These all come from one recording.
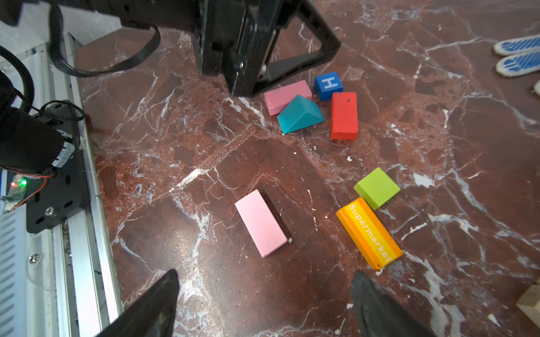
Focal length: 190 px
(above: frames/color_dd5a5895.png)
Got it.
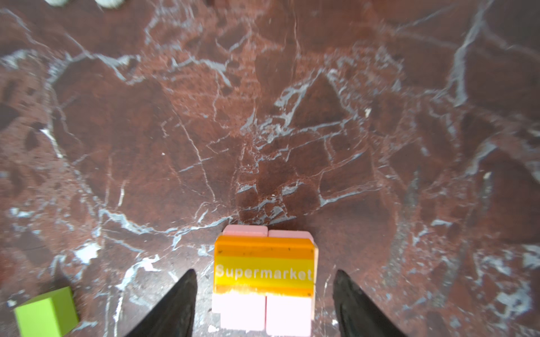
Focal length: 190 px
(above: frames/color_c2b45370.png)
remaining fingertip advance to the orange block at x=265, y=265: 1.4 centimetres
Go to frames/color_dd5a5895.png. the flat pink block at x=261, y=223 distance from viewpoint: 19.7 centimetres
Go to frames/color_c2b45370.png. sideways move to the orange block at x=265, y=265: 0.2 centimetres to the right
